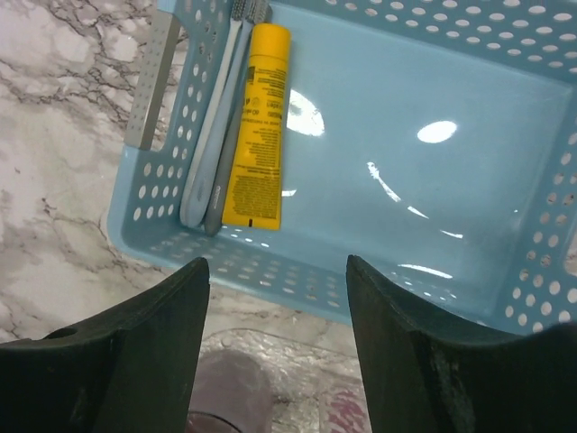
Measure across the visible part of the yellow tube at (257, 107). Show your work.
Physical span ~ 14.8 cm
Edge pixels: (251, 225), (262, 23)
Apparent span = sqrt((262 - 251)**2 + (225 - 23)**2) = 202 px
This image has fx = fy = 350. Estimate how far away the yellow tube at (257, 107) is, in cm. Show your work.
Depth = focal length * physical span / apparent span = 350 * 14.8 / 202 = 25.6 cm
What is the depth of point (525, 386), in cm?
4.0
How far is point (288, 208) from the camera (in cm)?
28.8
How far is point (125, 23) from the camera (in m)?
0.283
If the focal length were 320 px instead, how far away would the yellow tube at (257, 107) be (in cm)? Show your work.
Depth = focal length * physical span / apparent span = 320 * 14.8 / 202 = 23.4 cm
